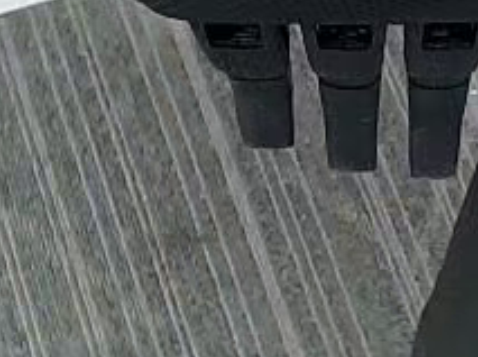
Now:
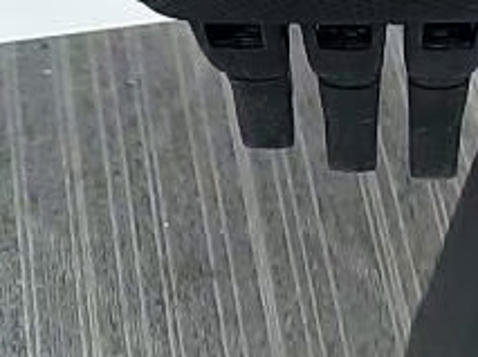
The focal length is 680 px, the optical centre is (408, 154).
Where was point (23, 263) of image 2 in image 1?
[7, 257]
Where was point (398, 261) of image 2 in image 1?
[387, 206]
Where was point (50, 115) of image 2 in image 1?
[4, 101]
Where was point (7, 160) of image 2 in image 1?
out of view
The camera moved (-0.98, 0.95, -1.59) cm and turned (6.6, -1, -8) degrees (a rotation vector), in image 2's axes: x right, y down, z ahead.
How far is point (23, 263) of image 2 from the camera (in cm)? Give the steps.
Match in image 1: (7, 257)
Lens distortion: small
With the camera's turn undone = (7, 257) rotated by (-6.6, 1, 8) degrees = (-1, 280)
Disparity in x = -1 - 23 = -24 px
Pixels from centre = -1 - 408 = -409 px
Depth = (focal length * move right - pixels from centre * move ahead) / disparity = (680 * (-0.98) - (-409) * (-1.59)) / (-24) = (-666.4 - 650.31) / (-24) = -1316.71 / (-24) = 54.9 cm
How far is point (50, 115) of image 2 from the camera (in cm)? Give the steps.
Match in image 1: (4, 101)
Lens distortion: small
With the camera's turn undone = (4, 101) rotated by (-6.6, 1, 8) degrees = (28, 125)
Disparity in x = 28 - 50 = -22 px
Pixels from centre = 28 - 408 = -380 px
Depth = (focal length * move right - pixels from centre * move ahead) / disparity = (680 * (-0.98) - (-380) * (-1.59)) / (-22) = (-666.4 - 604.2) / (-22) = -1270.6 / (-22) = 57.8 cm
